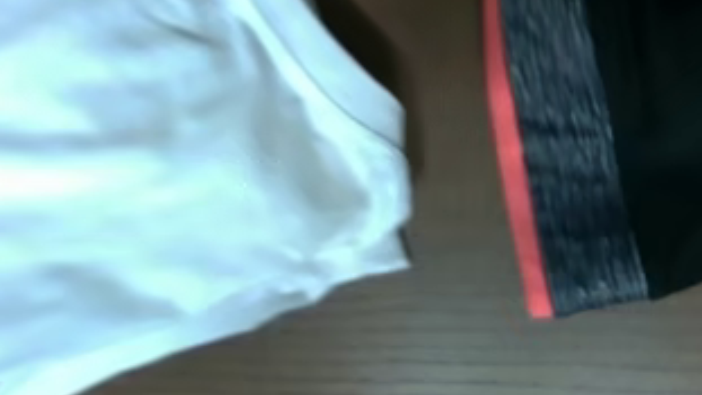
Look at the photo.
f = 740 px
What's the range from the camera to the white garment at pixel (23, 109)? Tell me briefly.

The depth is 24.5 cm.

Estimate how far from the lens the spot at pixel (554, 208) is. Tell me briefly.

Around 26.8 cm.

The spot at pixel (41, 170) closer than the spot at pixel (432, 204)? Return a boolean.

True

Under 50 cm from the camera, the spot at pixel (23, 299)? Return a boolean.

True

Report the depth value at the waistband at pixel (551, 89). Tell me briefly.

Somewhere near 26.1 cm.

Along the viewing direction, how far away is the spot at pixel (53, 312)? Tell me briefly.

24.1 cm.

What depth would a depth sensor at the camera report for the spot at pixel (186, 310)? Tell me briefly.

25.2 cm, roughly.

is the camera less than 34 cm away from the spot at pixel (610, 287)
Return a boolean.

True

